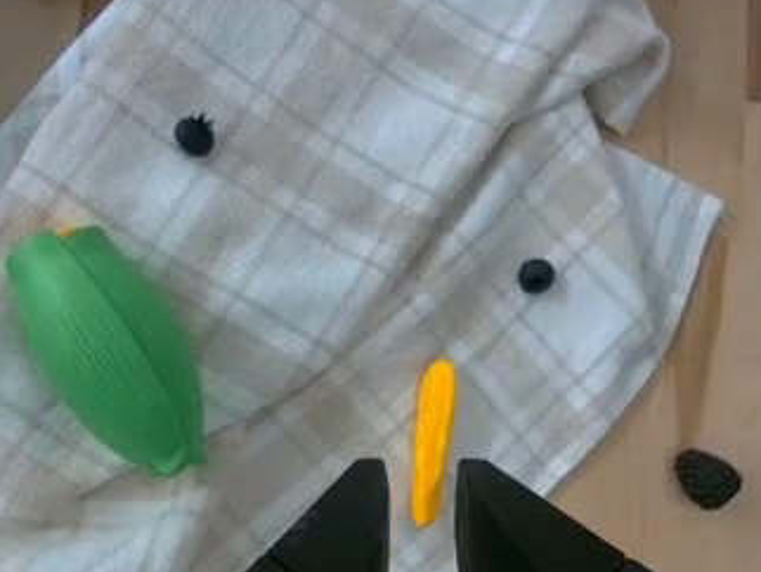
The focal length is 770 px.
Query: What's the image-vertical offset of the cloth at [402, 65] from the gripper's line in the wrist camera, in mm? Use signs: + is down.
Result: -65
Query: How far away is the green pod from the hand's fingertips, in mm?
Result: 161
Query: Would the cloth at [402, 65] remain out ahead of the end effector after it moves 130mm forward? (Y/N)
Result: Y
